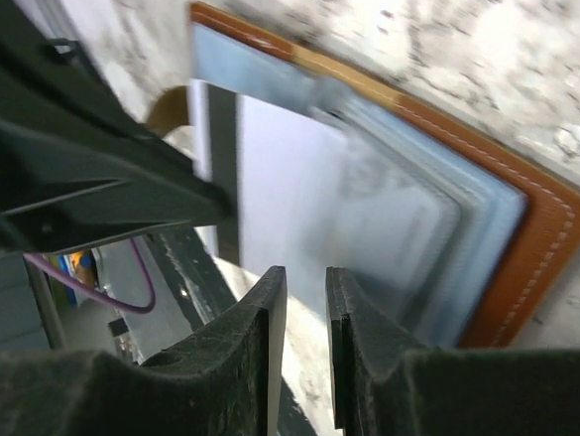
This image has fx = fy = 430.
From the camera, how far is the spot at column 383, row 223? Measure in centimetres. Roughly is fine. Answer: 13 cm
what depth is the spot at column 522, row 215 at
Measure in centimetres. Roughly is fine. Answer: 9 cm
Say the depth of the spot at column 496, row 208. Measure in centimetres. Roughly is fine. Answer: 10 cm
Which object, the spot at column 449, row 333 or the spot at column 493, row 180, has more distance to the camera? Answer: The spot at column 449, row 333
Give the 3D distance separating the spot at column 393, row 152 and the spot at column 391, row 51. Measure in centimetres. Roughly is fine. Answer: 3 cm
Please give distance of the spot at column 383, row 223 from the spot at column 496, row 208. Measure in centimetres. Roughly is fine. Answer: 4 cm
Depth of the spot at column 393, row 152 from the viewer? Measure in centimetres. Roughly is fine. Answer: 12 cm
What's the range from the camera to the spot at column 391, row 51? Measure in centimetres. Roughly is fine. Answer: 12 cm
